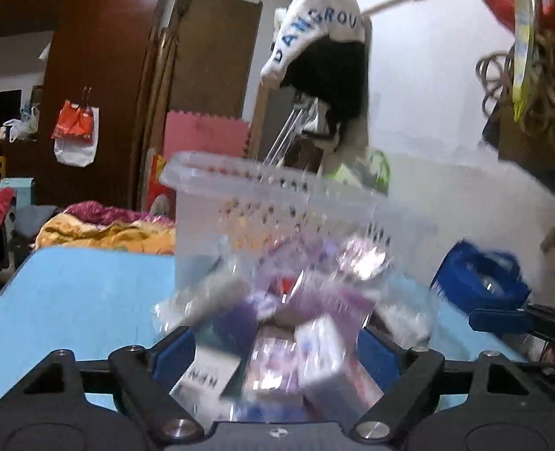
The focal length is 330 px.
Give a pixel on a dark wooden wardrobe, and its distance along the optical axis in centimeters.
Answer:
(100, 56), 187.7 centimeters

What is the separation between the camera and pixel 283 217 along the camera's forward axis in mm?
273

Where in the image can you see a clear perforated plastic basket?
(275,214)

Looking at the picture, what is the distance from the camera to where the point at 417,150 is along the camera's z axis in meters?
1.074

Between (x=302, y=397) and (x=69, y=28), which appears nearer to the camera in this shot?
(x=302, y=397)

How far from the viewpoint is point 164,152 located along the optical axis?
2.615m

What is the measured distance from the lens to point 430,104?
1009mm

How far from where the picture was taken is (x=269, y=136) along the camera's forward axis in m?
2.745

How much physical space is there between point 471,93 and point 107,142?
2.221 m

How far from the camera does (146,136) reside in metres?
2.413

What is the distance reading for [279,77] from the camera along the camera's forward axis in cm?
122.0

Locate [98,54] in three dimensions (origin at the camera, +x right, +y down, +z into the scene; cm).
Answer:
(-127.0, -127.0, 186.6)

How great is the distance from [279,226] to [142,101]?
237.8 cm

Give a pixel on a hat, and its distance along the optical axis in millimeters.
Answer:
(319, 56), 1272 millimeters

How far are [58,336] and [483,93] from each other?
1.098m

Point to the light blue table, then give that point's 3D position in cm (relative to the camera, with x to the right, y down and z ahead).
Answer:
(91, 288), at (-18.4, 5.9, 28.2)

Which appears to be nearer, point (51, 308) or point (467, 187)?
point (51, 308)

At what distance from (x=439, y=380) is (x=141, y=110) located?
256.3 cm

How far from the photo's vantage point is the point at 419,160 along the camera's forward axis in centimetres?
106.2

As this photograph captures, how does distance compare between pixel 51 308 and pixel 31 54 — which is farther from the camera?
pixel 31 54

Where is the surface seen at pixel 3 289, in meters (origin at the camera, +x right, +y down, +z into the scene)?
(-0.268, 0.054, 0.231)

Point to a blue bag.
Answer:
(482,275)
